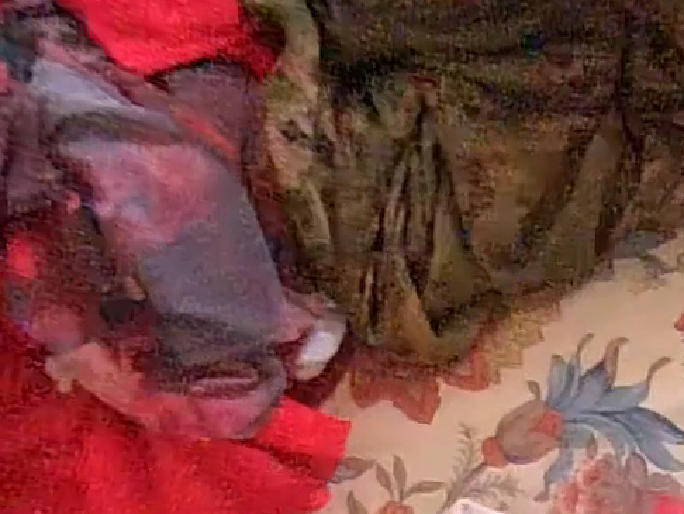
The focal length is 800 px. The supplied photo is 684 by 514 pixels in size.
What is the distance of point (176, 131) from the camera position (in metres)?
0.52

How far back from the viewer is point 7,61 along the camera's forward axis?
54.7 centimetres

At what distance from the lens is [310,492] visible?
1.692 ft

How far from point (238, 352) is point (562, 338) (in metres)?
0.20

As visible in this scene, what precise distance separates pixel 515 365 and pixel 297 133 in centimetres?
19.7

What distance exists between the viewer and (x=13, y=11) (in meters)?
0.57

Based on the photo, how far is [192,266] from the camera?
1.630 feet

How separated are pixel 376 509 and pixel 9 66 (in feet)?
1.12

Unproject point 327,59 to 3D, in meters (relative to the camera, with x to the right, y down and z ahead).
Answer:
(-0.005, -0.118, 0.530)

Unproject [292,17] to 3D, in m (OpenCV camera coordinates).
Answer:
(-0.025, -0.144, 0.539)

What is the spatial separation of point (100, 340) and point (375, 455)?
0.574 feet

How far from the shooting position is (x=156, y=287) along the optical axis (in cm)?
49.5

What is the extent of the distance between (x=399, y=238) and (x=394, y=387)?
0.10m

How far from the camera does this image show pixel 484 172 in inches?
20.23

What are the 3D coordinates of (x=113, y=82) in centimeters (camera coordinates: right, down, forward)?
(-12.9, -9.8, 53.5)

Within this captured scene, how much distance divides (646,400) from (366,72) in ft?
0.89

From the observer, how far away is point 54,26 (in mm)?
561

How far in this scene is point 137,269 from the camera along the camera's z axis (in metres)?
0.49
